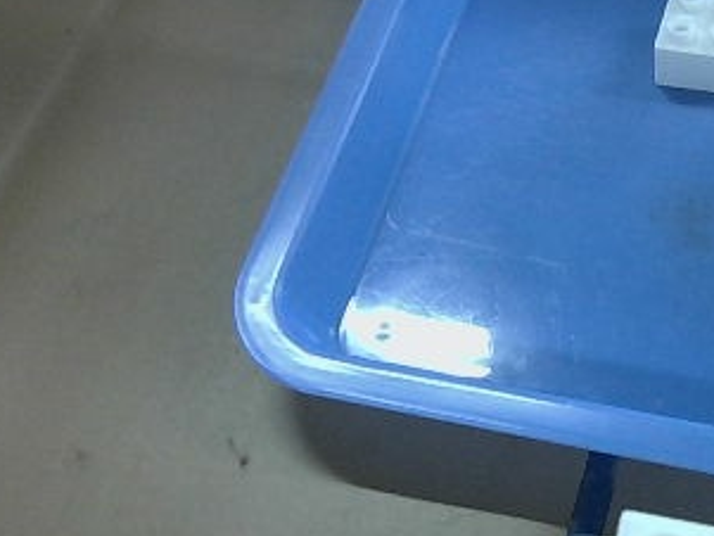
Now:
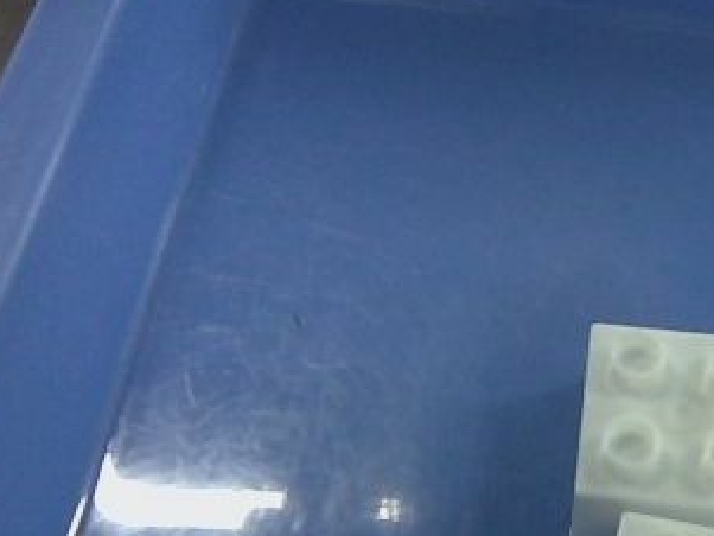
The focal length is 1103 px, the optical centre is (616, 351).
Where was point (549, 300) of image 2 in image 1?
out of view
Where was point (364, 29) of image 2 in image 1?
out of view
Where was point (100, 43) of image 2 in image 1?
out of view
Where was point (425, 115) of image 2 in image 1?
out of view
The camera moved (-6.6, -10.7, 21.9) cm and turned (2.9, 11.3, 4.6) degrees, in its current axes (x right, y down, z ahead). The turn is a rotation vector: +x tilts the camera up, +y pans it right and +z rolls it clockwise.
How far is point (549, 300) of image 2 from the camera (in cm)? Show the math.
Match in image 1: out of view, so can't triangulate
Depth by eye ~ 21.1 cm
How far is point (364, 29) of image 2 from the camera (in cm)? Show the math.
Match in image 1: out of view, so can't triangulate
Depth by eye ~ 24.5 cm
